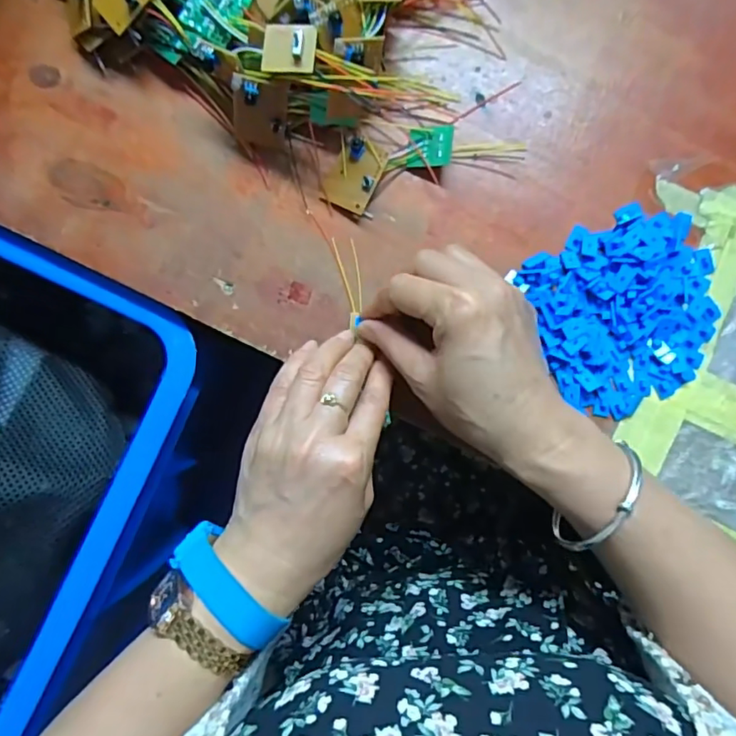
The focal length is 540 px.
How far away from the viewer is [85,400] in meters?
0.415

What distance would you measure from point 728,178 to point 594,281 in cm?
11.5

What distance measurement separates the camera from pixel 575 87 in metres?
0.351

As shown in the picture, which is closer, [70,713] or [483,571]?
[70,713]

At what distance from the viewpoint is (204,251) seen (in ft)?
1.134

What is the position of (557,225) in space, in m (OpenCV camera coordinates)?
(0.120, -0.090, 0.346)

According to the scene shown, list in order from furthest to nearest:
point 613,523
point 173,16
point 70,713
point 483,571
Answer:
point 483,571 → point 173,16 → point 70,713 → point 613,523

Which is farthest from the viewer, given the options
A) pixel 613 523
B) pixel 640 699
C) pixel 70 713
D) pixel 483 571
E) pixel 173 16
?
pixel 483 571

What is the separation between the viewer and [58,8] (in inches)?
14.18

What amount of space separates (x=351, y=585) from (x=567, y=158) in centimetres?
34.4

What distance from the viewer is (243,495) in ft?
0.953

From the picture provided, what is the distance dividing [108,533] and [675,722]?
32.0 centimetres

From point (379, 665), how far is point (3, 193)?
1.187 feet

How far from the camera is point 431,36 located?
14.00 inches

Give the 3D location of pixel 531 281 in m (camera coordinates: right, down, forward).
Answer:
(0.101, -0.054, 0.337)

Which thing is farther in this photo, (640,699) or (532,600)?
(532,600)

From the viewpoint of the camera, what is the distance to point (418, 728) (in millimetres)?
202

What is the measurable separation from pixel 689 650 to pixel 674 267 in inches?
8.46

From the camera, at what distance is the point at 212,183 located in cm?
34.8

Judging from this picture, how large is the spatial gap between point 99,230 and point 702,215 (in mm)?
385

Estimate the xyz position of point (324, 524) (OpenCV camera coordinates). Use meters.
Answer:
(-0.022, 0.079, 0.275)

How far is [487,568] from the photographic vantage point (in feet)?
1.269

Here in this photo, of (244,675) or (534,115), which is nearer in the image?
(244,675)
